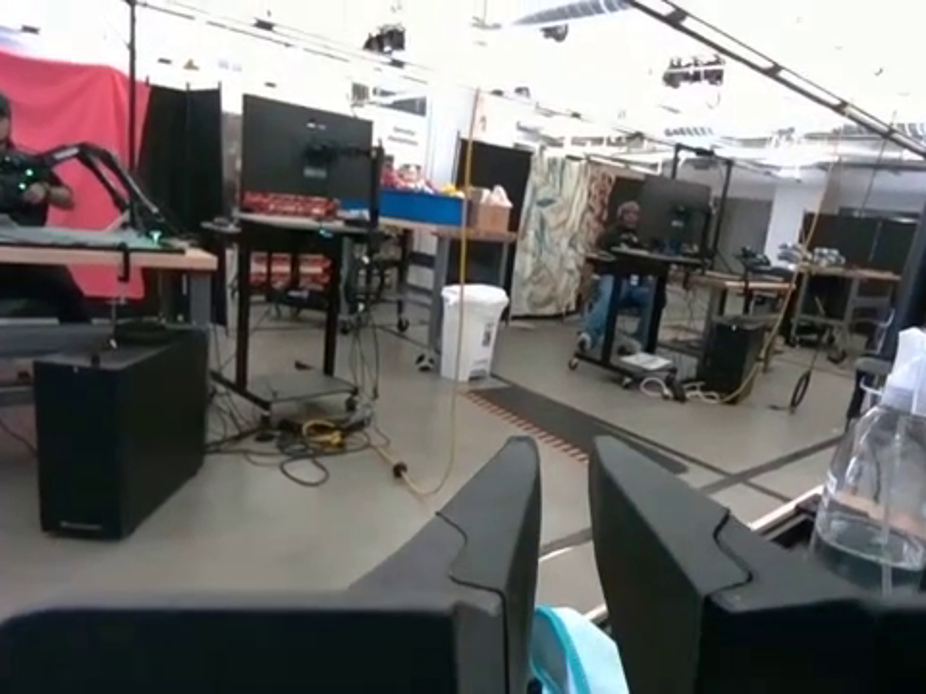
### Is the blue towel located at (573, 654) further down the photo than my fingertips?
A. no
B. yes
B. yes

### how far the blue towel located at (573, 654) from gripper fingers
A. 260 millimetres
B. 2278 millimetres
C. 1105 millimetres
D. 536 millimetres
A. 260 millimetres

